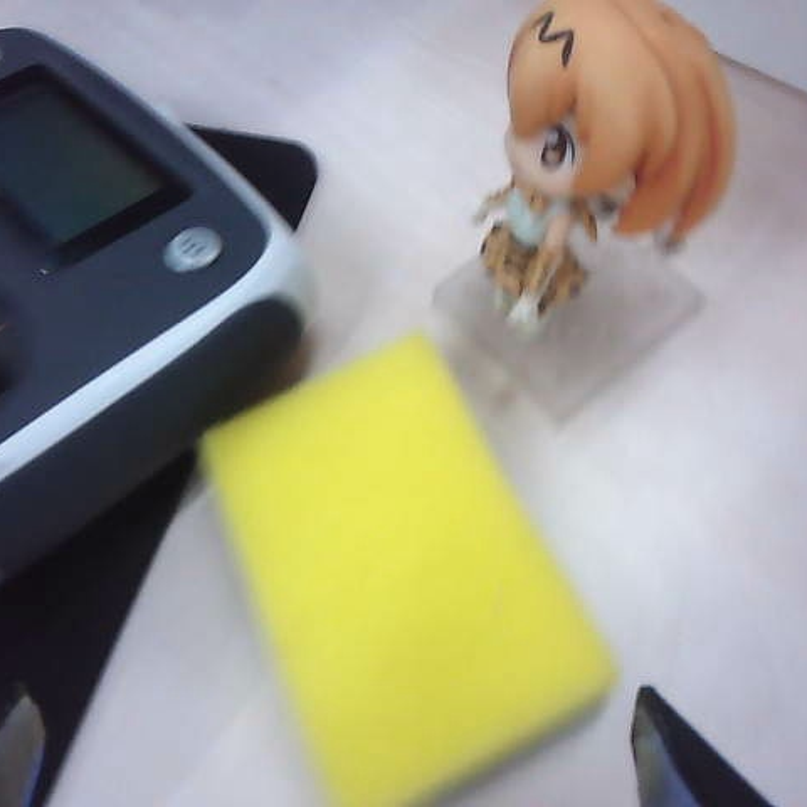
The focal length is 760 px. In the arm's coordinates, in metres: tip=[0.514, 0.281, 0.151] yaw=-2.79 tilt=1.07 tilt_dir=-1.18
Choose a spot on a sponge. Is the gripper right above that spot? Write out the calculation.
Sponge: at (434, 639)
Spot straight below the gripper: (393, 759)
Gap right in the picture ≈ 0.009 m
Gap up in the picture ≈ 0.024 m
Picture right, in the arm's axes = (cos(yaw), sin(yaw)) = (cos(-2.79), sin(-2.79)) = (-0.939, -0.344)
Picture up, in the arm's axes = (-sin(yaw), cos(yaw)) = (0.344, -0.939)
Move = gap right × picture right + gap up × picture up = 0.009 × (-0.939, -0.344) + 0.024 × (0.344, -0.939) = (0.000, -0.026) m
Goal = tip + move = (0.514, 0.281) + (0.000, -0.026) = (0.514, 0.255) m
Distance to move = √(0.000² + (-0.026)²) = 0.026 m
Lined up (within 0.02 m)? 0.026 ≥ 0.02, so no
